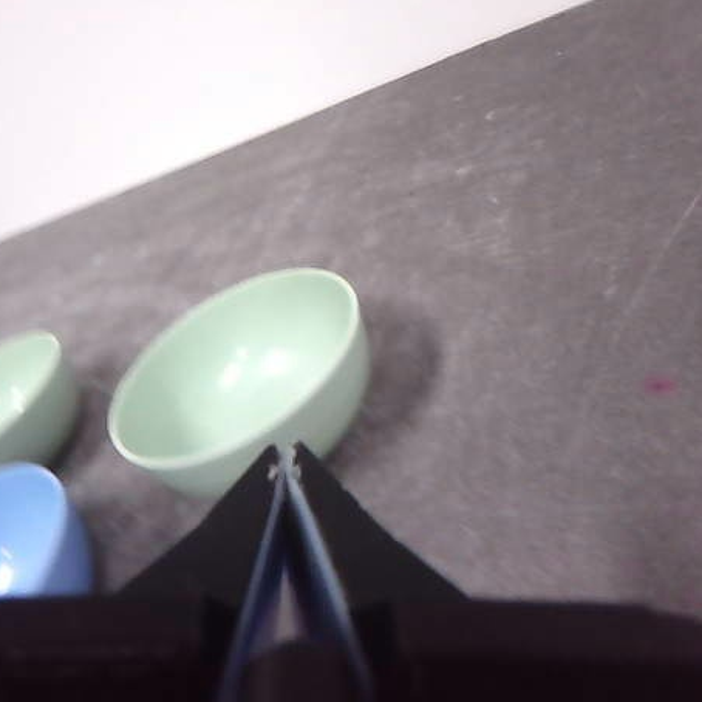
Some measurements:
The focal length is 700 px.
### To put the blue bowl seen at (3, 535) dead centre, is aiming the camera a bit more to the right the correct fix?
No.

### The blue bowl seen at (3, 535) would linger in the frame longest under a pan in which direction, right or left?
Left.

